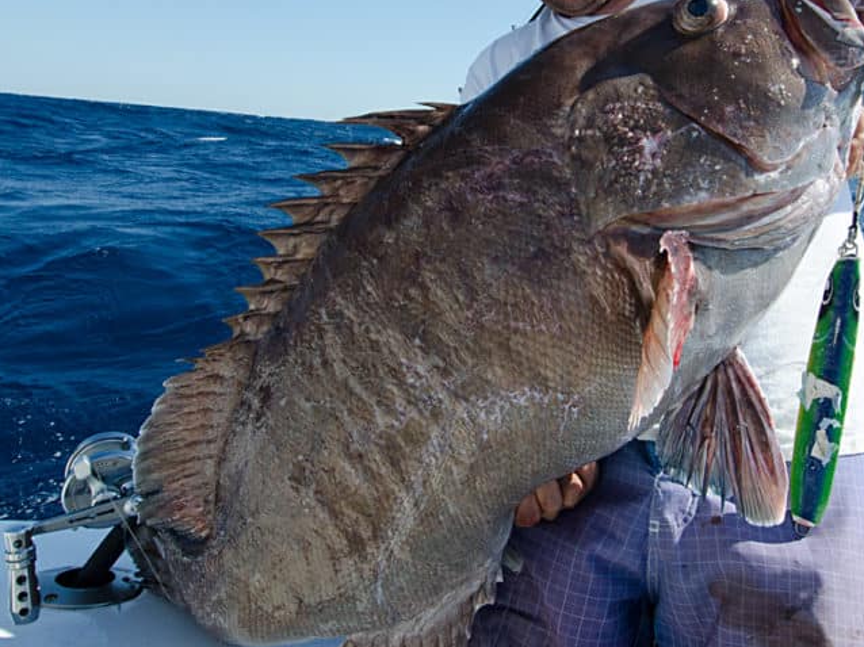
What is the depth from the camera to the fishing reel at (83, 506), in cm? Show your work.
Edge pixels: (93, 435), (91, 609)
Actual span parallel to the image plane: about 15.7 cm
Apparent span = sqrt((93 - 91)^2 + (609 - 435)^2) = 174 px
Focal length: about 860 px
Distance from the camera = focal length * actual span / apparent span = 860 * 15.7 / 174 = 77.6 cm
